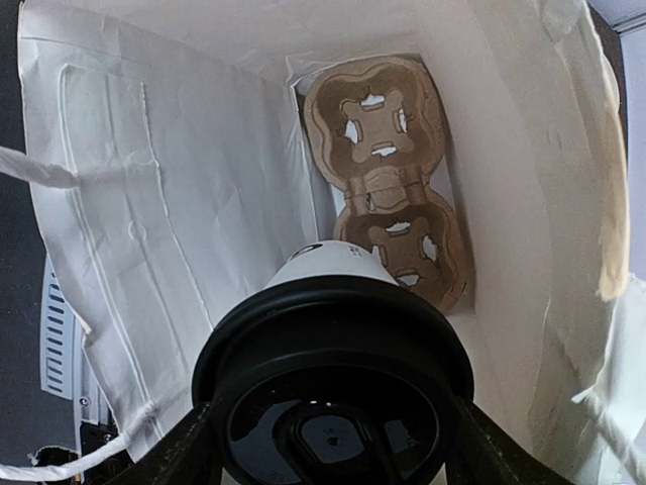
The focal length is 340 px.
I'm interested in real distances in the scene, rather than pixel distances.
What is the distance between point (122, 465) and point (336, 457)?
1.175ft

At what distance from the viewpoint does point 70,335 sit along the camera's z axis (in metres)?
0.257

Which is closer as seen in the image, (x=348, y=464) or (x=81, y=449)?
(x=348, y=464)

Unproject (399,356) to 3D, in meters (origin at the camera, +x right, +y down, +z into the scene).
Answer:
(0.016, 0.026, 0.074)

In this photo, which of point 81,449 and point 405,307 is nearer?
point 405,307

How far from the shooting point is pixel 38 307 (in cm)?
24.5

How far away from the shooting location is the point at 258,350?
0.077m

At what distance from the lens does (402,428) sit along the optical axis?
0.253 ft

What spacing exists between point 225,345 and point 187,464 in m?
0.034

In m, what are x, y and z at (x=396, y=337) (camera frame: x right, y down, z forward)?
(0.016, 0.024, 0.080)

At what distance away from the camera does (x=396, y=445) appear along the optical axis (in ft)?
0.255

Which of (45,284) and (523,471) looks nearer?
(523,471)

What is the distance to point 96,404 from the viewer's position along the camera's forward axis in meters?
0.265

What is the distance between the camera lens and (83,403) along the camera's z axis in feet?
0.852

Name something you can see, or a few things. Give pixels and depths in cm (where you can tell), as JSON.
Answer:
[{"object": "cardboard cup carrier", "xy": [389, 162]}, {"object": "brown paper bag", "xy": [182, 202]}, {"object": "takeout coffee", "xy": [333, 333], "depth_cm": 7.7}]

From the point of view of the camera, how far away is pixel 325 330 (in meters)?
0.078

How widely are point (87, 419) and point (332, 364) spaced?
354mm

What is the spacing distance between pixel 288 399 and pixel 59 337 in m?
0.314
